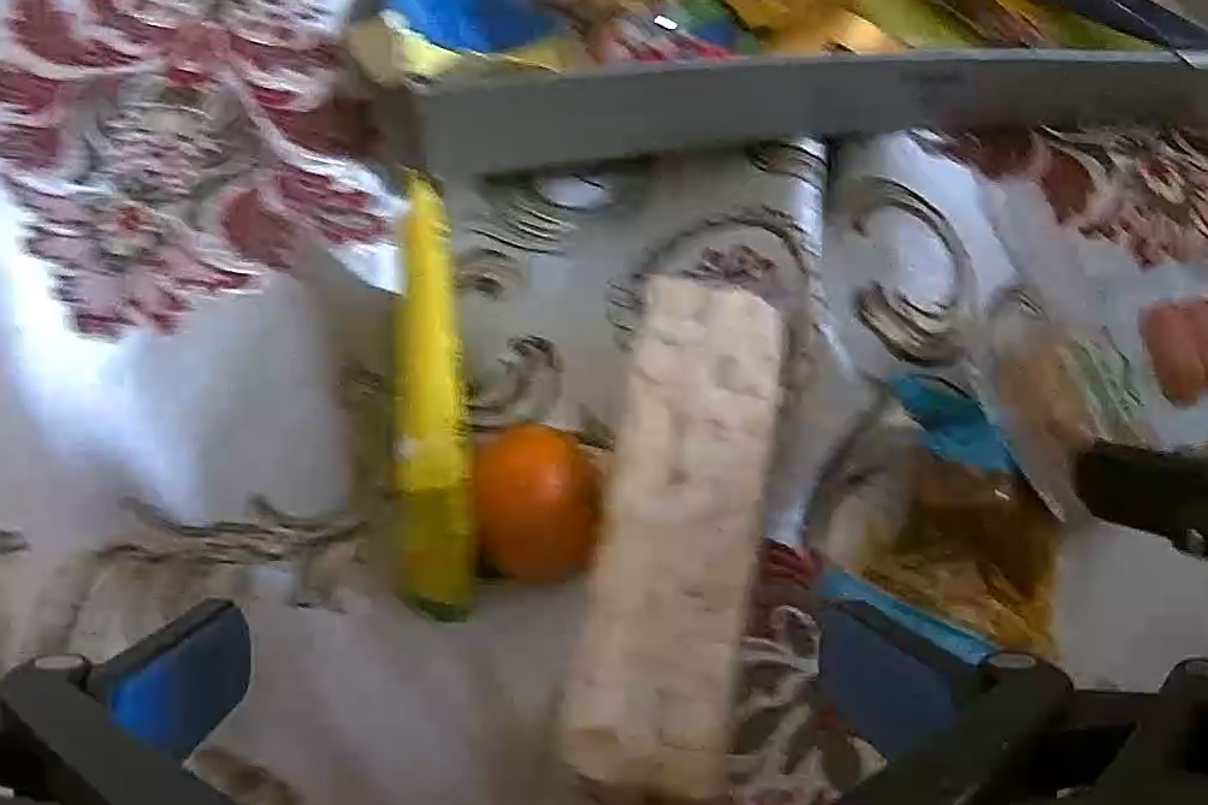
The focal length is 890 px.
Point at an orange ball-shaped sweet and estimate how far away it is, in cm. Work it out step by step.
Location: (538, 487)
Opposite edges: (536, 424), (536, 581)
Apparent span = 581 − 424 = 157 px
Physical span ≈ 3.8 cm
Depth = focal length × physical span / apparent span = 890 × 3.8 / 157 = 21.5 cm
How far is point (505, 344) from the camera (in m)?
0.260
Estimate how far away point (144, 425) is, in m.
0.209
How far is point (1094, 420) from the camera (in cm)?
20.6
